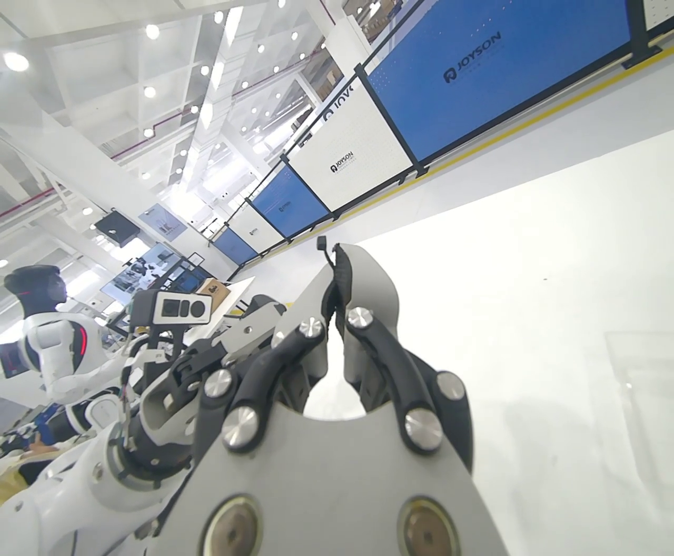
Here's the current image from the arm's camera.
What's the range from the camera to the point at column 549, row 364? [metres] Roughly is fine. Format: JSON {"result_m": 0.22}
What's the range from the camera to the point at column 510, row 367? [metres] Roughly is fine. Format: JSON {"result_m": 0.24}
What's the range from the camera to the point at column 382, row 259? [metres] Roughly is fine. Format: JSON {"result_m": 0.54}
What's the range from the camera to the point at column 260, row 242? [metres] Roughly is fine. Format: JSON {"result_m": 4.17}
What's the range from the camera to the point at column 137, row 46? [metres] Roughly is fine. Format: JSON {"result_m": 3.77}
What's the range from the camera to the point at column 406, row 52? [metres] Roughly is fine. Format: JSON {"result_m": 1.81}
